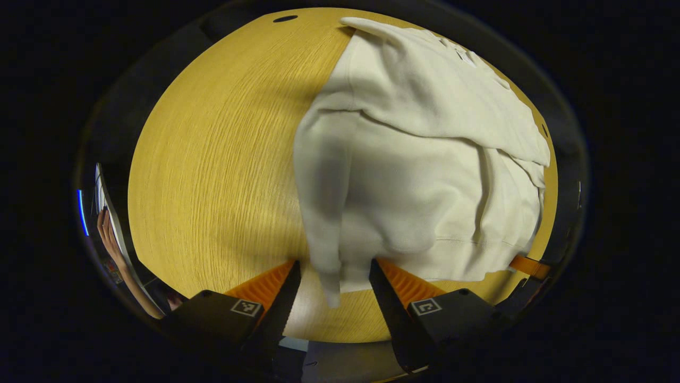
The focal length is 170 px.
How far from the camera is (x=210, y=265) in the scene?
6.19 inches

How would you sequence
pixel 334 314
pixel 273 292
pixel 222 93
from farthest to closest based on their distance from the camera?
1. pixel 334 314
2. pixel 222 93
3. pixel 273 292

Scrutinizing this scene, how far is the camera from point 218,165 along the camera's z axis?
141 millimetres

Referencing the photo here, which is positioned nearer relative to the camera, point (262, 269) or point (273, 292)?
point (273, 292)

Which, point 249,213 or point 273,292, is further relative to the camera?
point 249,213

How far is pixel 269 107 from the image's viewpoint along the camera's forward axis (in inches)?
5.34

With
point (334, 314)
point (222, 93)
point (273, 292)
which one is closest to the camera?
point (273, 292)

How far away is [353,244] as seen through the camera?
0.501ft

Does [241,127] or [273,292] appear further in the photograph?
[241,127]

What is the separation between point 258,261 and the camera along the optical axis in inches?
6.15

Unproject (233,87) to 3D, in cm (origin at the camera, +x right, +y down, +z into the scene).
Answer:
(-12.3, -14.4, 13.0)

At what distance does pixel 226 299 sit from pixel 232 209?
0.11 meters

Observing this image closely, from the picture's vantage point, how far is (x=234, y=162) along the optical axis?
14.2 centimetres

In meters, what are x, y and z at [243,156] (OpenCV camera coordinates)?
(-0.092, -0.043, 0.141)

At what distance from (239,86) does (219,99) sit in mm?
30

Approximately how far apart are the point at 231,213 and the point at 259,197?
0.04 meters

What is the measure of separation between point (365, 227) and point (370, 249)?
0.03 m

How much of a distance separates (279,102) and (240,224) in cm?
14.4

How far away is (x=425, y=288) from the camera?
3.35 inches

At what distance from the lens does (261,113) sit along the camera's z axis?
13.6 centimetres

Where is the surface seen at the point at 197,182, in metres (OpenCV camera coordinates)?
(-0.161, -0.018, 0.143)

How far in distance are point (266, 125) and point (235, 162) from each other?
5.1cm

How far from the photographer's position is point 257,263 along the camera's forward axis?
0.16m
